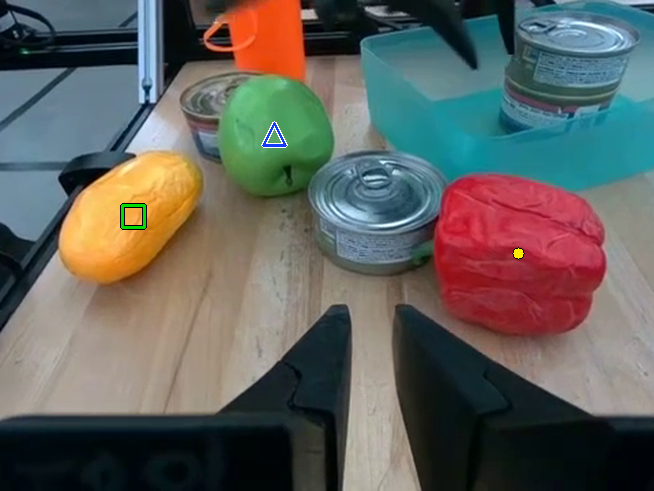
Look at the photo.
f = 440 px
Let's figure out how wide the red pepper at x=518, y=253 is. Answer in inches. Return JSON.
{"result_in": 3}
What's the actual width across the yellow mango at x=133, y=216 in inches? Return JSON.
{"result_in": 2}
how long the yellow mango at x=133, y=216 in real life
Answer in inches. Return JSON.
{"result_in": 4}
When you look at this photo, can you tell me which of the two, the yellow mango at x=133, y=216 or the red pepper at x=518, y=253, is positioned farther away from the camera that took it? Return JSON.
{"result": "yellow mango"}
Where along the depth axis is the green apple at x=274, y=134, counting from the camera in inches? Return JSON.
{"result_in": 11}
